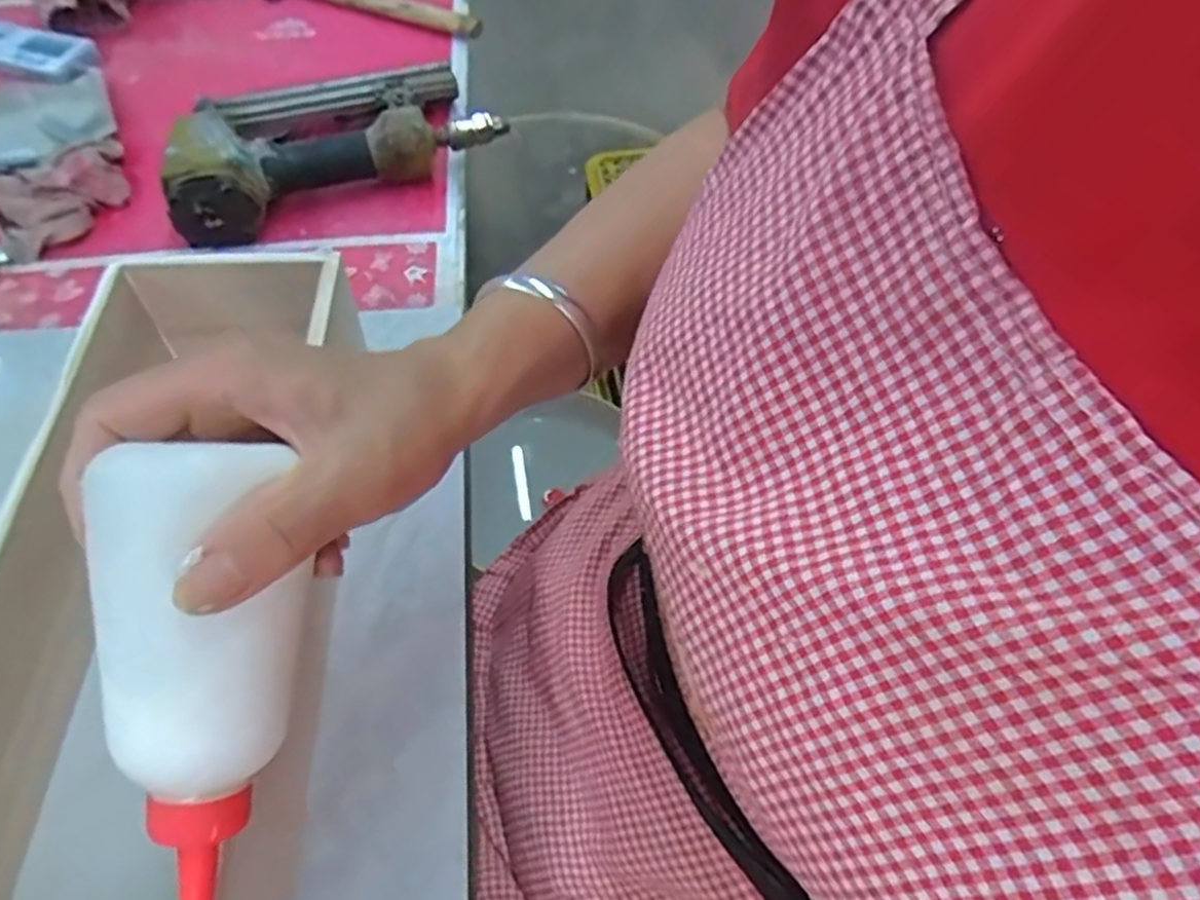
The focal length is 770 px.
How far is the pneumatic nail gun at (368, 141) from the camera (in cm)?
59.9
